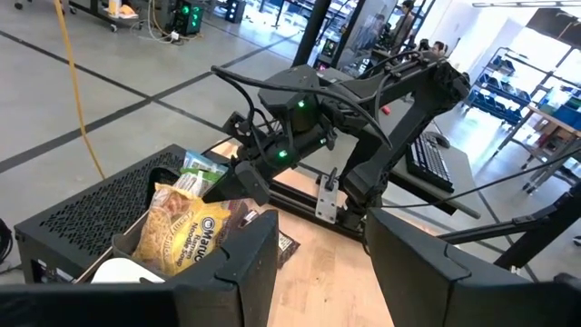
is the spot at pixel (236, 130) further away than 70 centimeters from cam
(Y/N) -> N
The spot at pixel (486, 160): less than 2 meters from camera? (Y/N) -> N
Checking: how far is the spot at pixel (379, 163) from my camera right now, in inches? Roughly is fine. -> Around 24 inches
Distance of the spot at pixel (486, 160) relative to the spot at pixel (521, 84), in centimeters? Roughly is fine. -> Around 151 centimeters
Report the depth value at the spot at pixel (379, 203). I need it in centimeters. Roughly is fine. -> Around 66 centimeters
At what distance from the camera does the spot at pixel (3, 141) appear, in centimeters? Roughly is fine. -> Around 165 centimeters
